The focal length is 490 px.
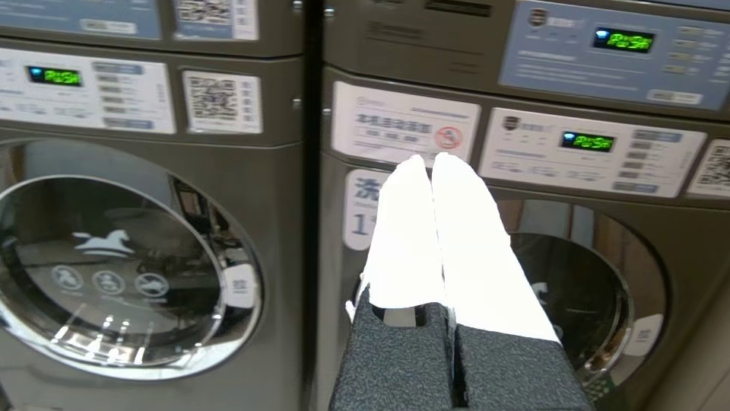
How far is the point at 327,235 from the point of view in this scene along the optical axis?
2.683 feet

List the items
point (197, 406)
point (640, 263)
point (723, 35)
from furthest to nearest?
point (197, 406) → point (640, 263) → point (723, 35)

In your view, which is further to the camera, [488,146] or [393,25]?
[488,146]

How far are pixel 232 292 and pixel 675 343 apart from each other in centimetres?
81.9

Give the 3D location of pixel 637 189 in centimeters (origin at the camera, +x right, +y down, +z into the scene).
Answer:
(38.5, -2.3, 67.7)

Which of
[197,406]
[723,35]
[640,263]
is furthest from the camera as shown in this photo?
[197,406]

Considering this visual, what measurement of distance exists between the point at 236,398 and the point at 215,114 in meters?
0.67

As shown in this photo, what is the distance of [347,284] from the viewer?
2.805ft

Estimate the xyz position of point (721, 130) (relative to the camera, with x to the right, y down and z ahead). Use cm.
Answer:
(46.7, -9.8, 61.7)

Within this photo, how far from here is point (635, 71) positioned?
0.58 metres

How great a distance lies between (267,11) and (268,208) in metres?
0.31

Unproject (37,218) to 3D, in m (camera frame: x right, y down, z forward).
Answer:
(-0.542, 0.021, 0.843)

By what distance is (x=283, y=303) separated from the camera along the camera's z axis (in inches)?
37.09

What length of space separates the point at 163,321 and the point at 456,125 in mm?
680

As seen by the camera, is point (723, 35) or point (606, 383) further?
point (606, 383)

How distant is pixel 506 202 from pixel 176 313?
64.5cm

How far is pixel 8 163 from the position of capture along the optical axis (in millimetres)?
773

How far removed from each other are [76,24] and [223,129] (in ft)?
0.71

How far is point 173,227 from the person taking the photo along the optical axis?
0.84m

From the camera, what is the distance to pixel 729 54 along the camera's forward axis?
55.7 centimetres

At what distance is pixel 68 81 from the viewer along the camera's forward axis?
67.8cm

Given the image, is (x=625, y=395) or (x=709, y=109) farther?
(x=625, y=395)

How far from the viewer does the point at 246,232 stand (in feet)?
2.73
